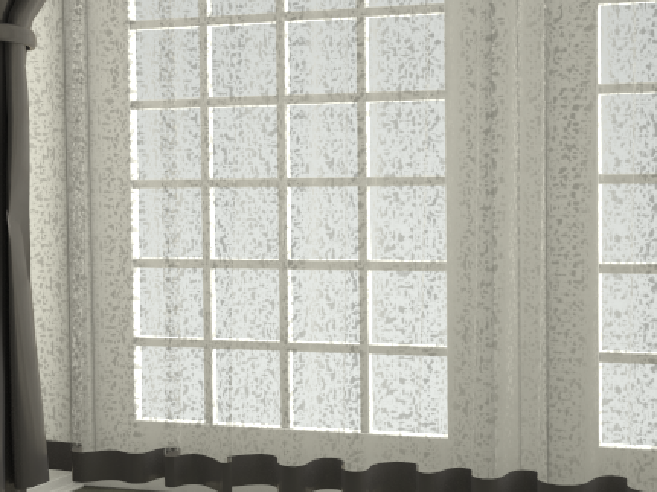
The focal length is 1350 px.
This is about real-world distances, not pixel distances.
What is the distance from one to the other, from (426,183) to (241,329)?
448mm

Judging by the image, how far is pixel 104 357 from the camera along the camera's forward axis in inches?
101

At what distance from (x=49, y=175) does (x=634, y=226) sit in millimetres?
1151

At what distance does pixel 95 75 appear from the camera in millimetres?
2527

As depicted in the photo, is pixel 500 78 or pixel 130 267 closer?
pixel 500 78

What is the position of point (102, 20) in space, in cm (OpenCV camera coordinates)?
(-42, -42, 253)

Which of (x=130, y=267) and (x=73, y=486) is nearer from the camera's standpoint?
(x=130, y=267)

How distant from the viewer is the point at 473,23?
2305 millimetres

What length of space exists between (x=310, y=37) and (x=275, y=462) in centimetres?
77

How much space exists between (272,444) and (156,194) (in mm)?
516

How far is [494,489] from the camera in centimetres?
226

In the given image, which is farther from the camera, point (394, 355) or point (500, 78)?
point (394, 355)

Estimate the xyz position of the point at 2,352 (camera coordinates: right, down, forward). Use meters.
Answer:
(-0.58, 0.19, 2.39)

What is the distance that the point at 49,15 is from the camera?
2.62m

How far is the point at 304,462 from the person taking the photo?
7.86 ft

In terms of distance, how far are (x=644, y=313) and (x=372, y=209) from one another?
0.50m

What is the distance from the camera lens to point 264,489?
2790 millimetres

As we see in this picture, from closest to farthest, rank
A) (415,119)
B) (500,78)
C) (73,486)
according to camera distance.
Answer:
1. (500,78)
2. (415,119)
3. (73,486)

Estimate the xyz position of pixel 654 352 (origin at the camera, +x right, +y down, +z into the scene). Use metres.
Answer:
(0.52, 0.17, 2.14)

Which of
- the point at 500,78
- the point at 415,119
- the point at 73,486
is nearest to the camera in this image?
the point at 500,78

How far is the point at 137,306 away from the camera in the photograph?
2.52 metres

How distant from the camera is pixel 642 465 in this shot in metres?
2.15

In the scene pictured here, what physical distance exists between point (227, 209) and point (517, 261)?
1.77 feet
